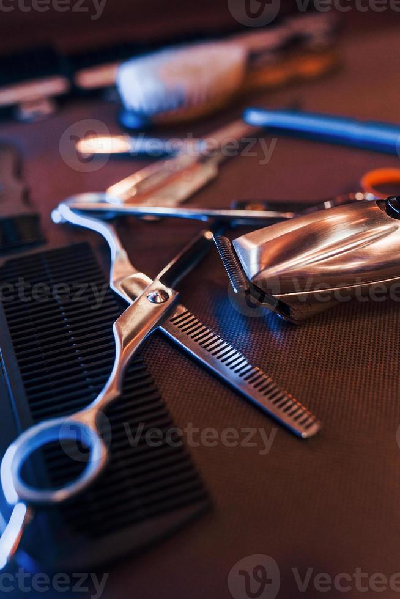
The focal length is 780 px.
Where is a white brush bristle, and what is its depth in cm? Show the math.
Location: (181, 80)
Edges: (120, 94), (245, 66)
Apparent size = √((245 − 120)² + (94 − 66)²) = 128 px
Real size ≈ 7.5 cm
Depth = focal length × real size / apparent size = 780 × 7.5 / 128 = 45.7 cm
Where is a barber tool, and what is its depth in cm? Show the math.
Location: (202, 338)
Edges: (59, 208), (310, 435)
Apparent size = √((310 − 59)² + (435 − 208)²) = 338 px
Real size ≈ 13.9 cm
Depth = focal length × real size / apparent size = 780 × 13.9 / 338 = 32.1 cm
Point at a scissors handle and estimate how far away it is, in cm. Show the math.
Location: (89, 415)
Edges: (25, 502), (166, 287)
Apparent size = √((166 − 25)² + (502 − 287)²) = 257 px
Real size ≈ 9.4 cm
Depth = focal length × real size / apparent size = 780 × 9.4 / 257 = 28.5 cm
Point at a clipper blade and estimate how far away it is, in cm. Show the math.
Location: (231, 264)
Edges: (218, 235), (243, 292)
Apparent size = √((243 − 218)² + (292 − 235)²) = 62 px
Real size ≈ 2.5 cm
Depth = focal length × real size / apparent size = 780 × 2.5 / 62 = 31.5 cm
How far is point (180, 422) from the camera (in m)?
0.307
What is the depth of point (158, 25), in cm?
55.8
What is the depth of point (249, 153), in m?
0.449
